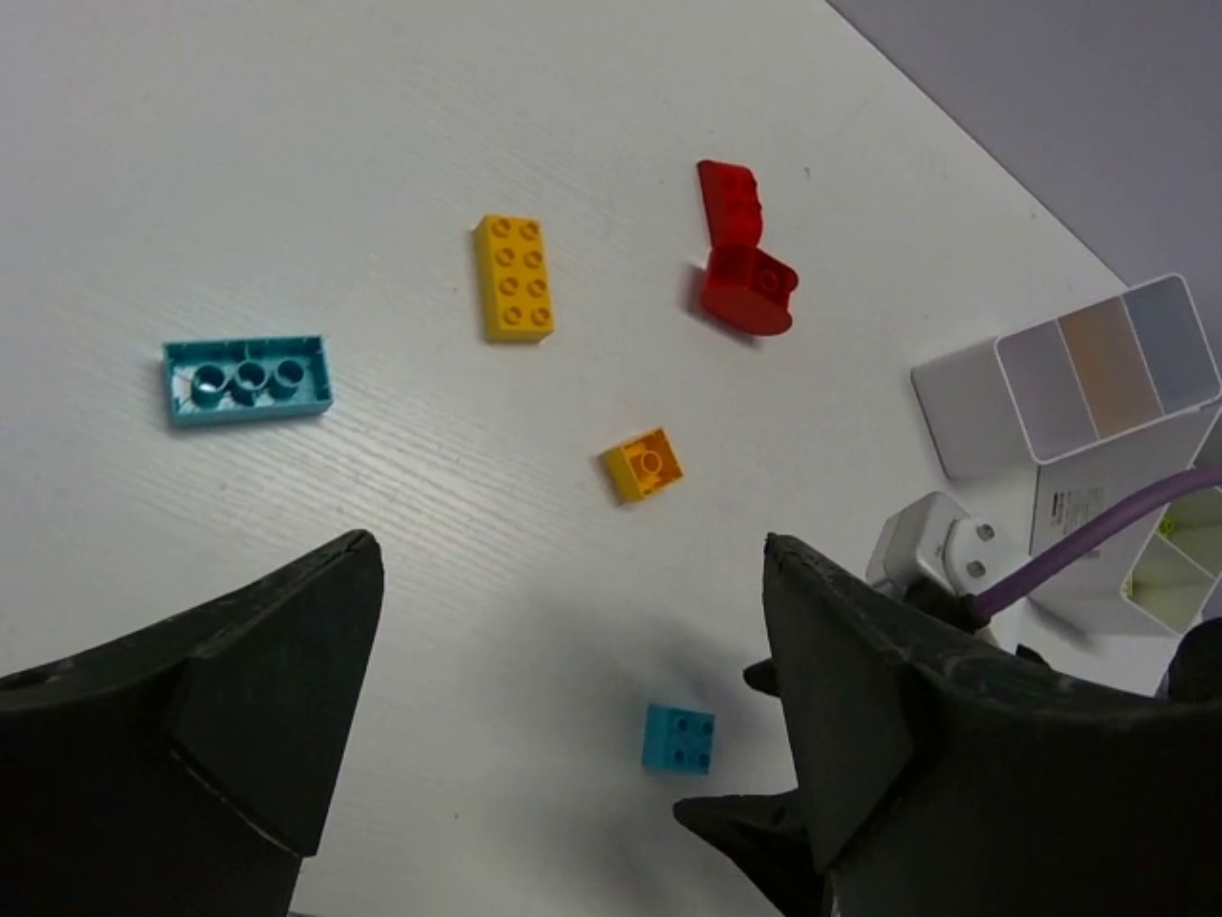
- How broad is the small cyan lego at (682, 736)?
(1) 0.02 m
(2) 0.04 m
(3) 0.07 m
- 2
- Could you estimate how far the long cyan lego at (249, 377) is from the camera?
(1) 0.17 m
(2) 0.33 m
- 2
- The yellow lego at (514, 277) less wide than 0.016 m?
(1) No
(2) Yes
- 1
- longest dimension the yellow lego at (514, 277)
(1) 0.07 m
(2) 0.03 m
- 1
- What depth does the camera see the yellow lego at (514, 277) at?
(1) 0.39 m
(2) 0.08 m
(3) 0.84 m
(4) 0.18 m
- 1
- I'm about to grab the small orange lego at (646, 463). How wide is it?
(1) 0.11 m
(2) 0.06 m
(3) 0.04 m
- 3
